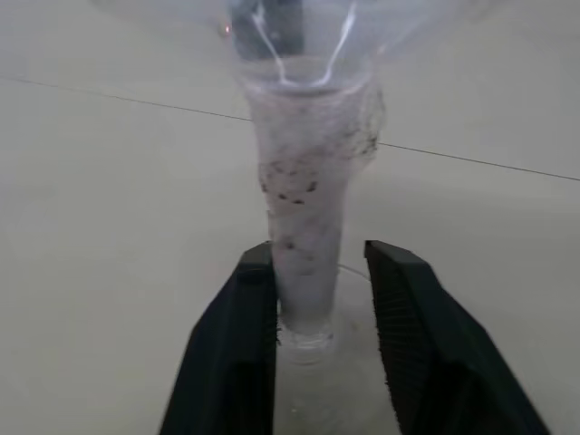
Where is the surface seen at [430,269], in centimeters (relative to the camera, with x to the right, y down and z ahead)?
(3.1, 1.1, 7.7)

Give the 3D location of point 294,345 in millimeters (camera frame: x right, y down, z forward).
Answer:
(2, 33, 93)

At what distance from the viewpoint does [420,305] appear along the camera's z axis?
0.07 meters

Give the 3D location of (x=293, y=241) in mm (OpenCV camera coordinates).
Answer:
(2, 5, 78)

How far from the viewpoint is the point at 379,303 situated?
81mm

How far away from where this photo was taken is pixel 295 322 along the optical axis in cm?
9.1

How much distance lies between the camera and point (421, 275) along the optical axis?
74mm

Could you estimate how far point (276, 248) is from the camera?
76 mm

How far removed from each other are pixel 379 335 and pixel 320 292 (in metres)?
0.02

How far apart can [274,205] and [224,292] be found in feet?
0.07

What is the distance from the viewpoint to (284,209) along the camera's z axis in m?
0.08

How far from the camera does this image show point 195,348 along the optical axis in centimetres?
6.3

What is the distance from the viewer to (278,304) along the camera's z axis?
87 mm

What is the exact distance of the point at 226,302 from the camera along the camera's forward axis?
0.07 metres

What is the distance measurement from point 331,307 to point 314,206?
0.105 ft

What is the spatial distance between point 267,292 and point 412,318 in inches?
1.11
